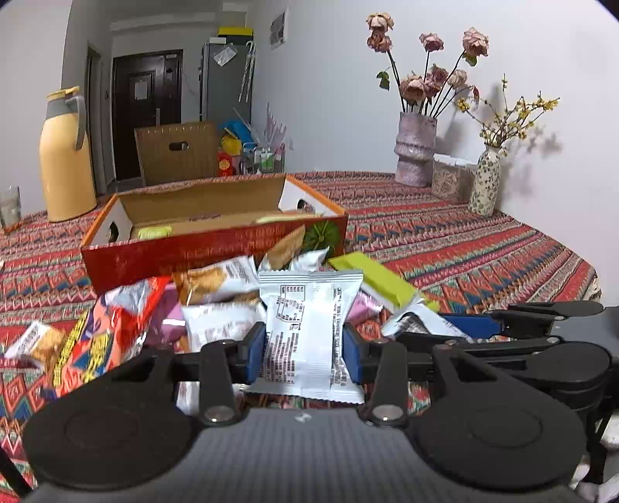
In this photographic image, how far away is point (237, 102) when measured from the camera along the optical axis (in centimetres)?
279.4

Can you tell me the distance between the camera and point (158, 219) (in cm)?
47.6

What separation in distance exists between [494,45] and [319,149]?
124.3cm

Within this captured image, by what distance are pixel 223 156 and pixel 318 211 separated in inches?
72.61

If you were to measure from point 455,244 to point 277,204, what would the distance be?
34.9 cm

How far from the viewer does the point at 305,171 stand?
190.7cm

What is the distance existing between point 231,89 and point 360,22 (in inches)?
81.44

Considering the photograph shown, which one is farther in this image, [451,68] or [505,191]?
[451,68]

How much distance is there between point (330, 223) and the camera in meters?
0.359

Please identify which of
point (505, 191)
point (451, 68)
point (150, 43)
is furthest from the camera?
point (150, 43)

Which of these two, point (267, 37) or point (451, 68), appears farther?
point (267, 37)

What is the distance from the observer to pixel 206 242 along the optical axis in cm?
30.4

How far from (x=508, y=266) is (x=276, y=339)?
45.7 cm

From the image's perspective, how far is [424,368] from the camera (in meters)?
0.095

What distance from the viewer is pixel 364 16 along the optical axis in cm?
102.4

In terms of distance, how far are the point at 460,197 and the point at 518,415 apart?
0.819 m

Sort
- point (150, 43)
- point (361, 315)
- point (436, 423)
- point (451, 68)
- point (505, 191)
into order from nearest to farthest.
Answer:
point (436, 423), point (361, 315), point (505, 191), point (451, 68), point (150, 43)

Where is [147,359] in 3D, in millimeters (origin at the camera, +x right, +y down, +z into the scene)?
(-53, 34, 83)

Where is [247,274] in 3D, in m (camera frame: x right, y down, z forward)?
(-0.058, 0.016, 0.288)

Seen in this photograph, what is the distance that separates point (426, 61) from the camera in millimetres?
823

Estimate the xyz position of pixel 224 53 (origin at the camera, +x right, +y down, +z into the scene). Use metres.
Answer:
(-0.863, -2.209, 2.451)

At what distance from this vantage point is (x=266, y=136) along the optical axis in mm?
2535

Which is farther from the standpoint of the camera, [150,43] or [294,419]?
[150,43]
